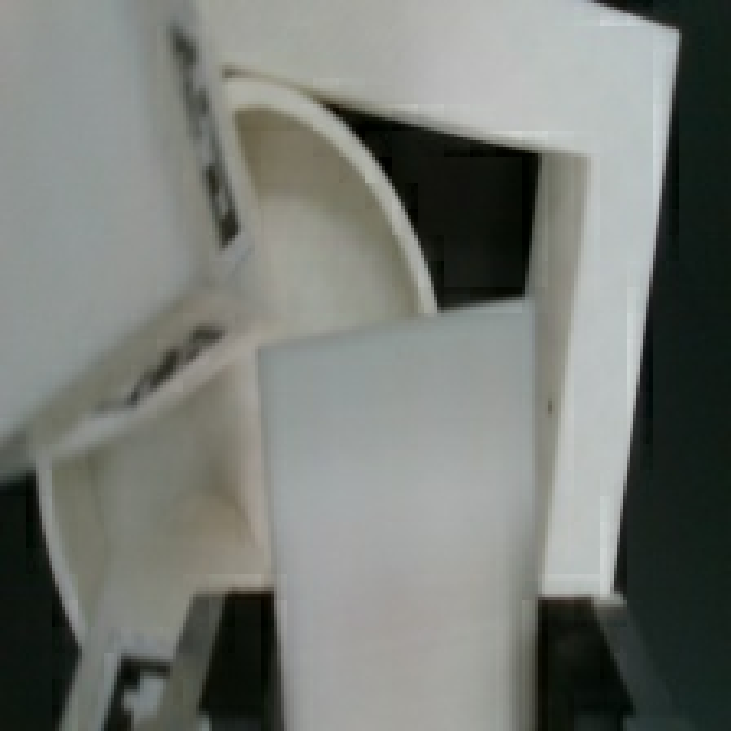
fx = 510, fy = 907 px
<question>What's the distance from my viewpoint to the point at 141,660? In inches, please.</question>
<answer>The z-distance from the camera to the point at 141,660 is 4.8 inches.</answer>
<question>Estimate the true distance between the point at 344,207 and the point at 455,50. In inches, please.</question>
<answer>The distance of the point at 344,207 from the point at 455,50 is about 1.5 inches.</answer>
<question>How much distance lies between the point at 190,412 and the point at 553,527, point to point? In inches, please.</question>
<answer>Measured point to point, the point at 190,412 and the point at 553,527 are 4.2 inches apart.</answer>
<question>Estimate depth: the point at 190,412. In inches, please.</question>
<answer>The depth of the point at 190,412 is 6.0 inches.</answer>
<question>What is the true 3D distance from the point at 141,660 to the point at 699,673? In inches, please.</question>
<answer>The distance of the point at 141,660 from the point at 699,673 is about 7.4 inches.</answer>
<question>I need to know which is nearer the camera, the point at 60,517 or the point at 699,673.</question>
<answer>Of the point at 699,673 and the point at 60,517, the one nearer the lens is the point at 60,517.</answer>
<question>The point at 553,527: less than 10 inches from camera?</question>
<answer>yes</answer>
